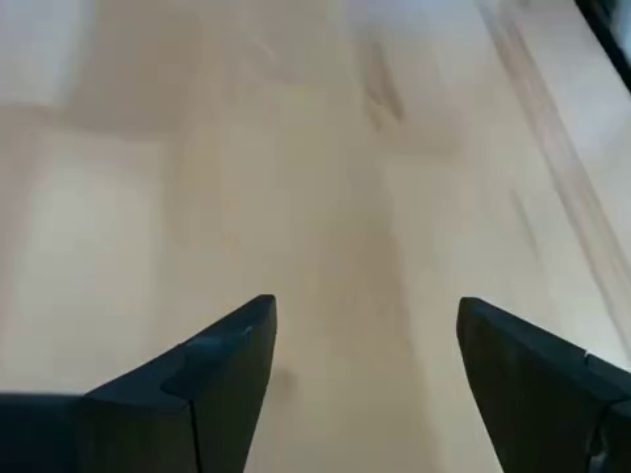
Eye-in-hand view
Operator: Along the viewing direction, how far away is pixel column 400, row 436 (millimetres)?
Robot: About 137 mm
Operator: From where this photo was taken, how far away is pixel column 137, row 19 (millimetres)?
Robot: About 212 mm
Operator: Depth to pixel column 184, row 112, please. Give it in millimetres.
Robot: About 188 mm
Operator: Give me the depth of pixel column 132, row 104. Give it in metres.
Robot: About 0.19 m
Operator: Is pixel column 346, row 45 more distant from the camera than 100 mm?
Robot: Yep
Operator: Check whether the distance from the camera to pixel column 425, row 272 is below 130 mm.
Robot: Nope
